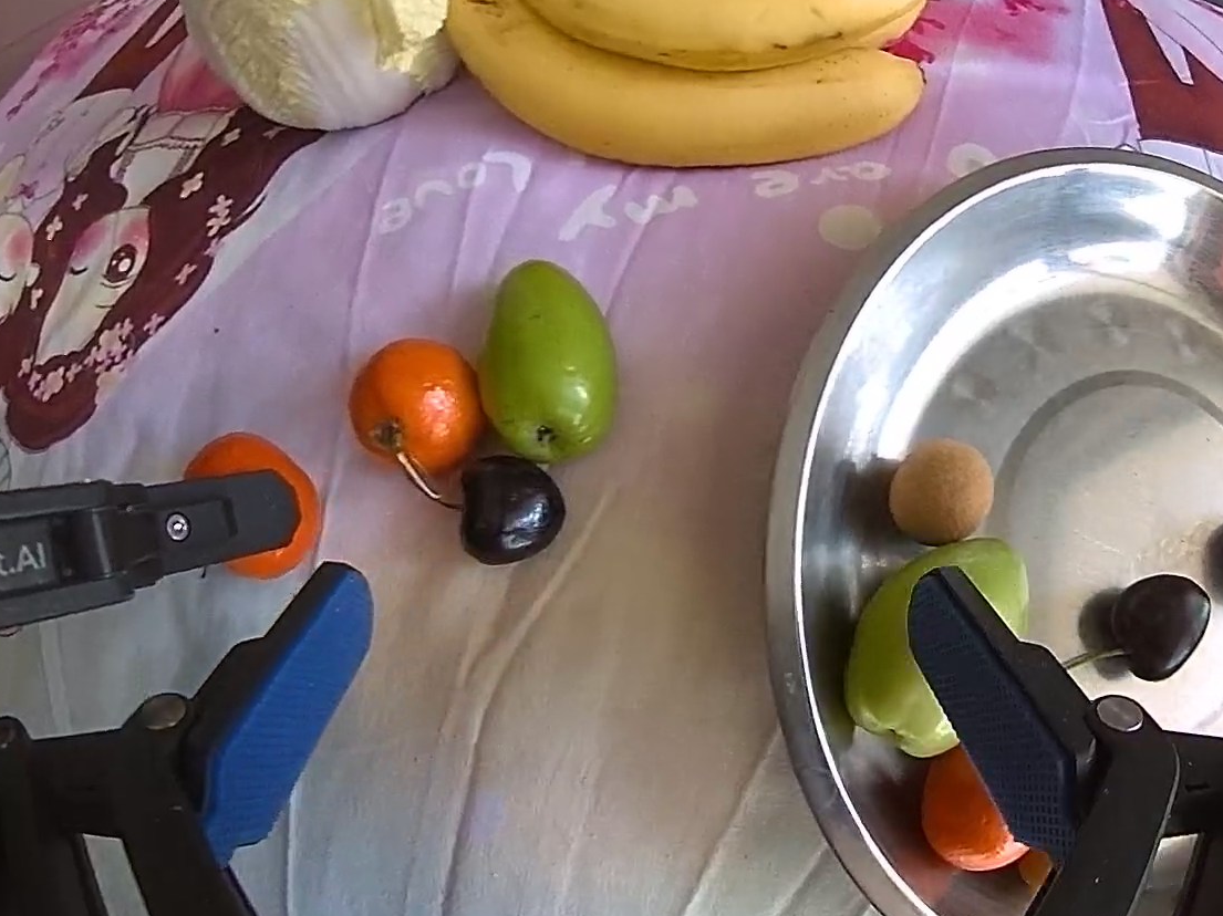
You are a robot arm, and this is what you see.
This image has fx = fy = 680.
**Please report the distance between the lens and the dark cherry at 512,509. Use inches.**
6.5 inches

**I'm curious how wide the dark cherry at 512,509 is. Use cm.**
2.6 centimetres

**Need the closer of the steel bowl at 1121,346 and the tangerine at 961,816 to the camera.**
the tangerine

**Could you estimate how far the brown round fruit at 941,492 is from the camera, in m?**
0.148 metres

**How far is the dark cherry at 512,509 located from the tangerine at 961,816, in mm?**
129 millimetres

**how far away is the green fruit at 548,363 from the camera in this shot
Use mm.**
167 millimetres

